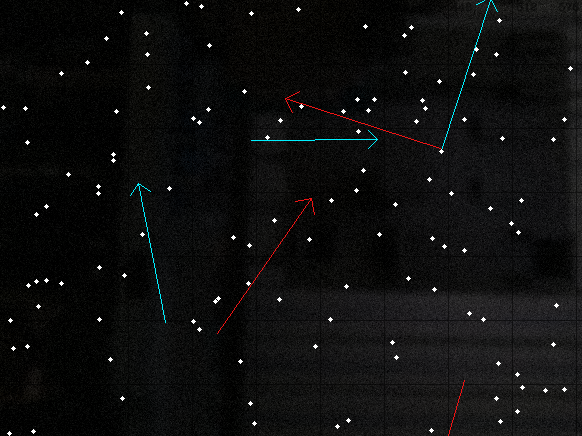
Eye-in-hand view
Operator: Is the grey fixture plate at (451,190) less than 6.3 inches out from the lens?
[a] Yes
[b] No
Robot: [b]
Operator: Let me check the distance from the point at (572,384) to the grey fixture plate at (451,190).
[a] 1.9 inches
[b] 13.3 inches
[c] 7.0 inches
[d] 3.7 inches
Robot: [c]
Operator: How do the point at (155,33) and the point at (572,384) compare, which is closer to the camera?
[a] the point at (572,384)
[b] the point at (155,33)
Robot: [b]
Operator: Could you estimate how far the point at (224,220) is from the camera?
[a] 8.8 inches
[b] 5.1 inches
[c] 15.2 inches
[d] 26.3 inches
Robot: [c]
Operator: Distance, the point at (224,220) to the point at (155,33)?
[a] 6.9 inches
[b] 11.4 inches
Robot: [a]
